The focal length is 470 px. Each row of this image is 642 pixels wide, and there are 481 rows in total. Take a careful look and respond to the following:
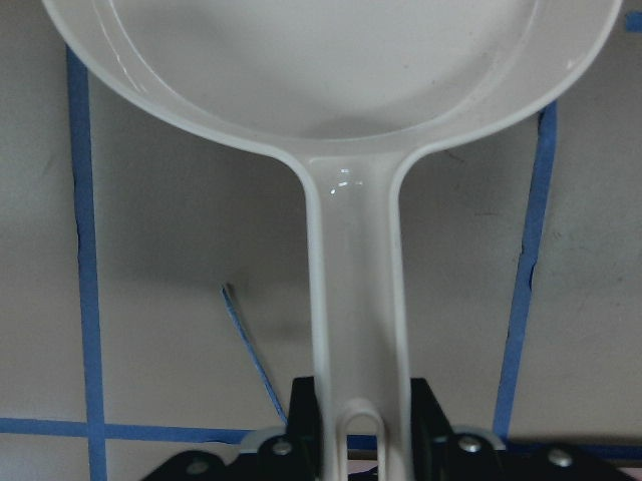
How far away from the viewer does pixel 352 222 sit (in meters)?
0.15

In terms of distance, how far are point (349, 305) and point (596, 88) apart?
0.18 m

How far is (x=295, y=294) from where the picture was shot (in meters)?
0.25

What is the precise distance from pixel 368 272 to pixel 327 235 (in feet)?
0.06

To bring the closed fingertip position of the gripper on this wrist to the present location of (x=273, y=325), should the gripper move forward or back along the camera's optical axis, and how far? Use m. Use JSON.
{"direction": "forward", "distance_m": 0.098}

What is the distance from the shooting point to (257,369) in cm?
26.3

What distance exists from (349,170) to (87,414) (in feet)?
0.73

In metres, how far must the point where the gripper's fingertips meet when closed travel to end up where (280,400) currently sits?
0.12

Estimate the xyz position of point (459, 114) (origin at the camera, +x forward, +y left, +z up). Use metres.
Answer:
(0.198, -0.058, 0.054)

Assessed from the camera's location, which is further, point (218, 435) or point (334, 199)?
point (218, 435)

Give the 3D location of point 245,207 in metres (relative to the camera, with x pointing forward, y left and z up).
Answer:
(0.244, 0.041, 0.018)

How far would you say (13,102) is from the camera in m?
0.23

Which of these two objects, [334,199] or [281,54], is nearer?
[334,199]

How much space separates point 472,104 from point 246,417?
0.21 m

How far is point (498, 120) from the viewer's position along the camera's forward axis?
0.17m

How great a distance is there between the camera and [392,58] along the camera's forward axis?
20.2 cm

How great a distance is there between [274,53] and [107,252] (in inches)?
5.36

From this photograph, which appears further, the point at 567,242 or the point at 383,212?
the point at 567,242

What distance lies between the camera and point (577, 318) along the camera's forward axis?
262 mm

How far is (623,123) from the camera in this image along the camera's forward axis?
24.0 centimetres

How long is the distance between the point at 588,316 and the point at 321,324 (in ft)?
0.62

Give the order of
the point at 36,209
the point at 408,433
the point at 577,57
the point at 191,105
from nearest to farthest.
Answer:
the point at 408,433 → the point at 577,57 → the point at 191,105 → the point at 36,209

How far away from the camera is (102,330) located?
257mm

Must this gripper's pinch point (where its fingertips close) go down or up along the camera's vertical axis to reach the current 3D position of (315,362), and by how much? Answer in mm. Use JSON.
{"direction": "up", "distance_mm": 19}

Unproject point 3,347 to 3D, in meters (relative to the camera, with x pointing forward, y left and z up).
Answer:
(0.258, 0.178, -0.058)

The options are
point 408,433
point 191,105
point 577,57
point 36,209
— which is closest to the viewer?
point 408,433

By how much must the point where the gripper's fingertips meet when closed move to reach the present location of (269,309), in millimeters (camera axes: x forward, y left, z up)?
(96, 42, 21)
